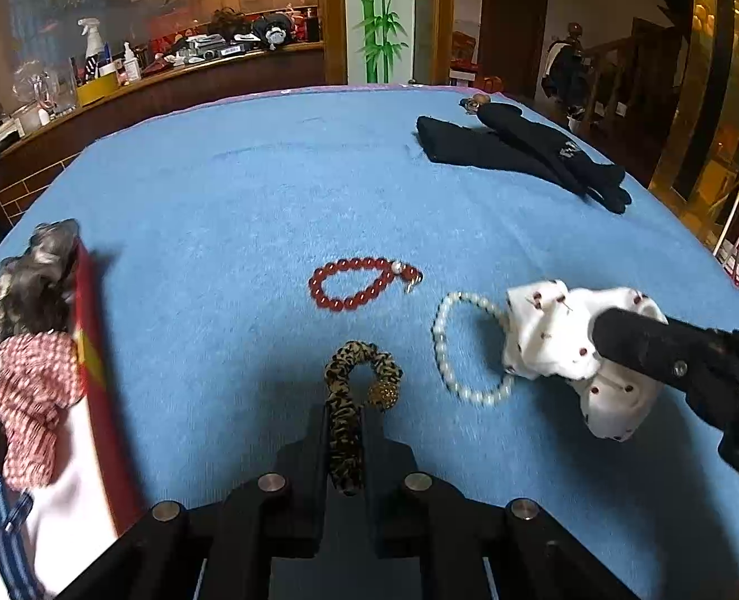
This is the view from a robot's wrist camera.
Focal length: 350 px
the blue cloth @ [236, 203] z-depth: 262 mm
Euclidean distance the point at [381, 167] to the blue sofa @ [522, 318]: no blue sofa visible
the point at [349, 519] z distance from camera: 113 mm
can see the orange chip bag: nope
